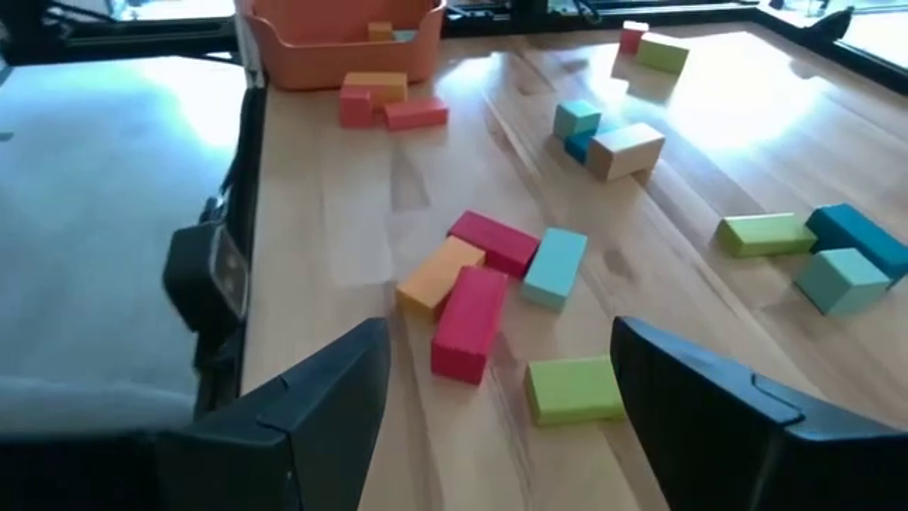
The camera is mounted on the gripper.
Is the claim 'the green block @ x=761, y=234 is not on the left side of the photo' correct? -> yes
If the green block @ x=761, y=234 were knocked directly away from the blue block @ x=549, y=277, would it slide toward the right or left edge of the picture? -> right
